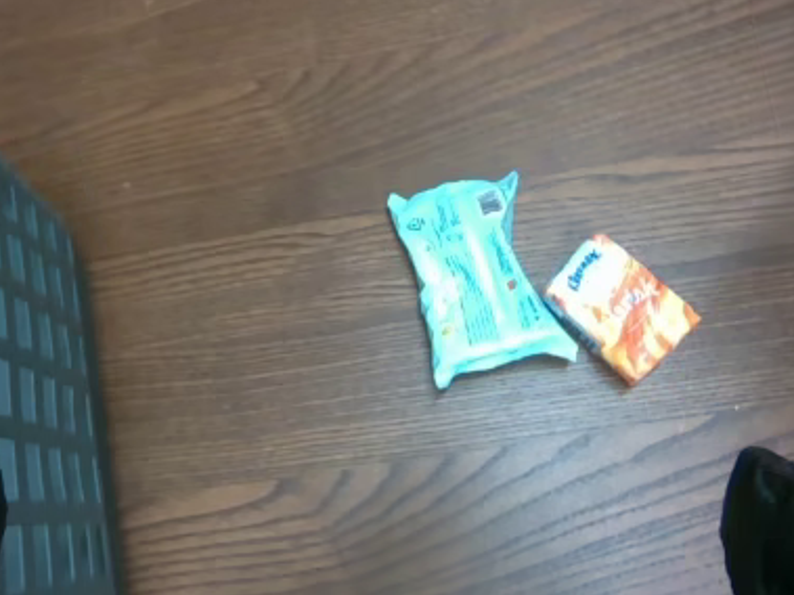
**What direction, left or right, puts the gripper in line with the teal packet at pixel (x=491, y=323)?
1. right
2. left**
1

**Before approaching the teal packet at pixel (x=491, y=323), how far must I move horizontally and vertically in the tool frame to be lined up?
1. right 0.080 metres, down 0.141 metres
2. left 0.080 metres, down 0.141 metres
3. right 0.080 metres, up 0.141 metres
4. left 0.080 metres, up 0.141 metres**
1

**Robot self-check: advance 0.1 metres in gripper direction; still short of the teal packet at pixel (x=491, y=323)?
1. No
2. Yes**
2

